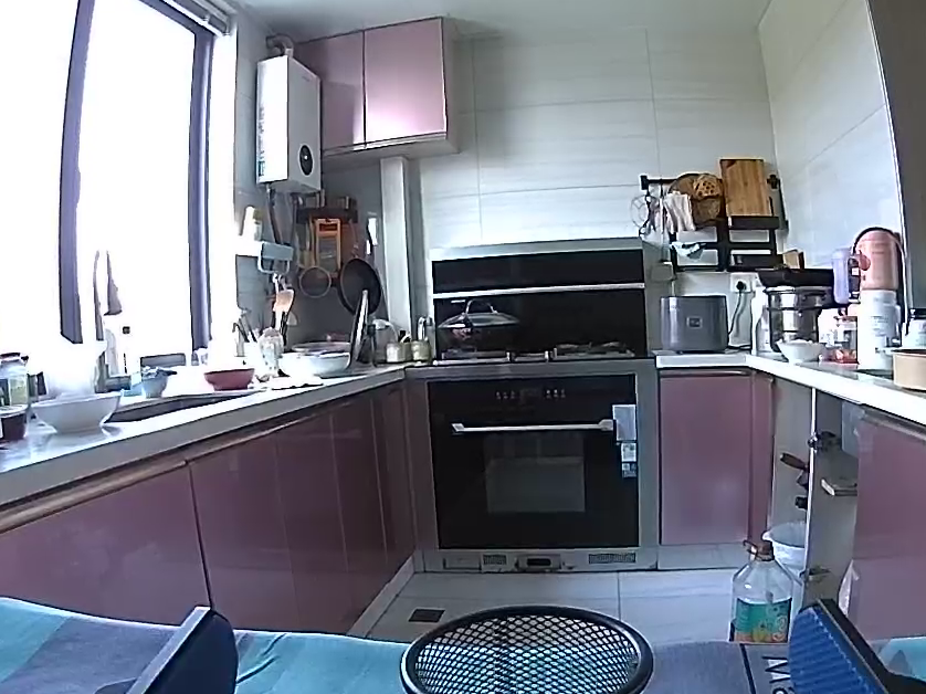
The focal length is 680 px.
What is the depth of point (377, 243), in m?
3.012
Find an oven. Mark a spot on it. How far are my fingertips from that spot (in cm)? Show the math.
Where the fingertips would meet: pixel (515, 613), depth ≈ 12.9 cm
Oven: pixel (544, 454), depth ≈ 249.3 cm
Forward = object depth - fingertip depth = 249.3 - 12.9 = 236.4 cm
Right of the fingertips ≈ 12.6 cm
Down from the fingertips ≈ 6.9 cm
Total distance = √(forward² + right² + down²) = √(236.4² + 12.6² + 6.9²) = 236.8 cm
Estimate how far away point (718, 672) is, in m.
0.371
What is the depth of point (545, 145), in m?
2.867
